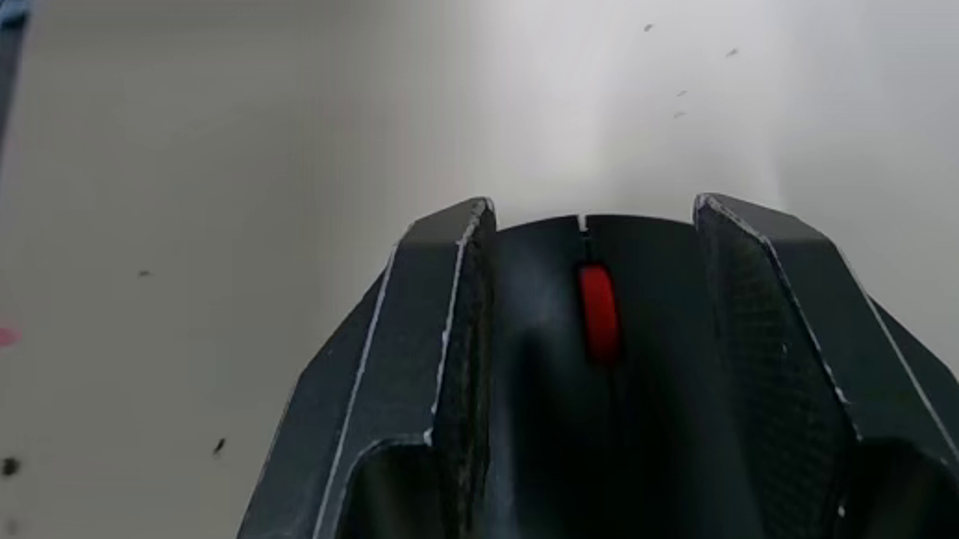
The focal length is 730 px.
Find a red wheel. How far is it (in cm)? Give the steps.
Position in the image: (598, 310)
Edges: (593, 263), (607, 364)
Size in pixels = √((607 − 593)² + (364 − 263)²) = 102 px
Real size ≈ 1.6 cm
Distance = focal length × real size / size in pixels = 730 × 1.6 / 102 = 11.5 cm
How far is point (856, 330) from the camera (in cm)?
6.5
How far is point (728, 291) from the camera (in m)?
0.090
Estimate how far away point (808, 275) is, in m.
0.070
